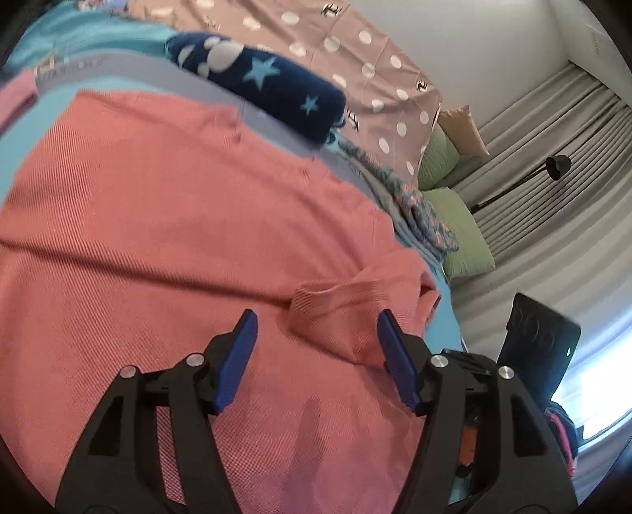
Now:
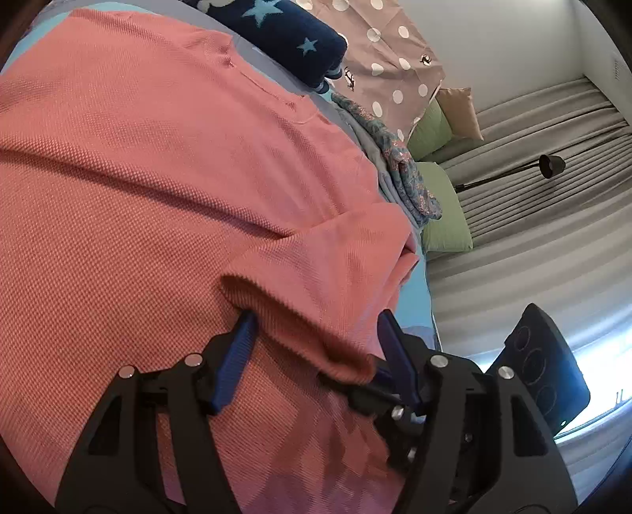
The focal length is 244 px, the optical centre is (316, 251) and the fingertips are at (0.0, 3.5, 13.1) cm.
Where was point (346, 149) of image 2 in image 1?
[360, 204]
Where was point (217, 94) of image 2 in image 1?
[232, 175]
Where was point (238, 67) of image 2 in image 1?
[249, 142]
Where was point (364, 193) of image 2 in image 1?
[381, 244]
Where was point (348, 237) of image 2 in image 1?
[370, 290]
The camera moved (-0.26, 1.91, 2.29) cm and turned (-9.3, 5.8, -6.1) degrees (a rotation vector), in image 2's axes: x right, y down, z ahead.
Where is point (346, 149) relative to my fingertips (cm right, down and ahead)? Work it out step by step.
Same point in image 1: (360, 204)
Lens distortion: too large to triangulate
Estimated depth ≈ 27.0 cm
Right of the camera ≈ 3.6 cm
Down from the camera ≈ -12.1 cm
Offset = (right, down, depth) - fingertips = (3.6, -12.1, 27.0) - (0.0, 3.5, 13.1) = (3.6, -15.6, 13.9) cm
If I closed now, would that point be between the fingertips? no
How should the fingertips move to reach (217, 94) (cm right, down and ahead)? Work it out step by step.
Same point in image 1: (232, 175)
Lens distortion: too large to triangulate
Estimated depth ≈ 14.0 cm
Right of the camera ≈ -7.2 cm
Down from the camera ≈ -11.5 cm
Offset = (right, down, depth) - fingertips = (-7.2, -11.5, 14.0) - (0.0, 3.5, 13.1) = (-7.2, -15.0, 0.9) cm
If I closed now, would that point be between the fingertips? no
